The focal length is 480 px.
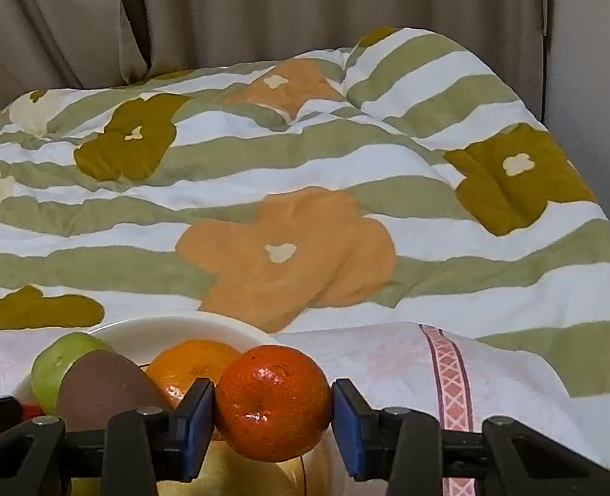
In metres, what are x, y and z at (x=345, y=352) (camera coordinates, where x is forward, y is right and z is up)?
(0.273, 0.024, -0.061)

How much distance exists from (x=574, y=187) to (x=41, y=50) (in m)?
1.336

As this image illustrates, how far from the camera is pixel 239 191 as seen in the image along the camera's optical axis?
701 mm

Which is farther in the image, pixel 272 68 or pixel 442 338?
pixel 272 68

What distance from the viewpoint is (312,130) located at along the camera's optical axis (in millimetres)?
737

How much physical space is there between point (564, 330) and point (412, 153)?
1.142 ft

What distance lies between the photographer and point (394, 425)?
0.329ft

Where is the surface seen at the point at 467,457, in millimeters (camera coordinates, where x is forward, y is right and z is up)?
(90, 35, -43)

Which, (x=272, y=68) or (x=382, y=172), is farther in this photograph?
(x=272, y=68)

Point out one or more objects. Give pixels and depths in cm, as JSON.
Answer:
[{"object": "mandarin", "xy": [272, 401], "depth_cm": 12.5}]

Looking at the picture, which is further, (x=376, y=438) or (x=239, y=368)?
(x=239, y=368)

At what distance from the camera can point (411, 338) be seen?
28.6cm

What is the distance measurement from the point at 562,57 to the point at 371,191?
75.0 cm

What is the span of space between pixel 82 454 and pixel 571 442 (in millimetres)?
213

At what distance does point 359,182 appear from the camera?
25.95 inches

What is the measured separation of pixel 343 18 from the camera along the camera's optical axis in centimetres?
112.0

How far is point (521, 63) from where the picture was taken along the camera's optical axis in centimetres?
108.9

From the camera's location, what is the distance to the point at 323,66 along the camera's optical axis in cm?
104.0
